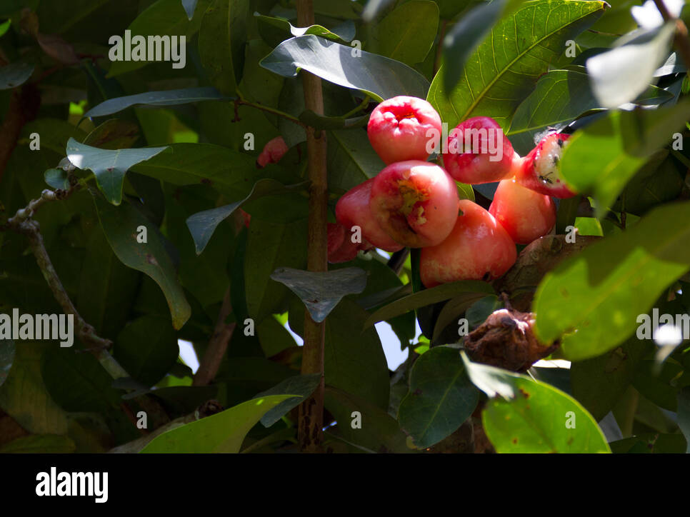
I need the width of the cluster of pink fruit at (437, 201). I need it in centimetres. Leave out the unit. 12.6
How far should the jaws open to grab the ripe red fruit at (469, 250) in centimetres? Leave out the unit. 5.3
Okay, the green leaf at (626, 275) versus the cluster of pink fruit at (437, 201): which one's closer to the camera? green leaf
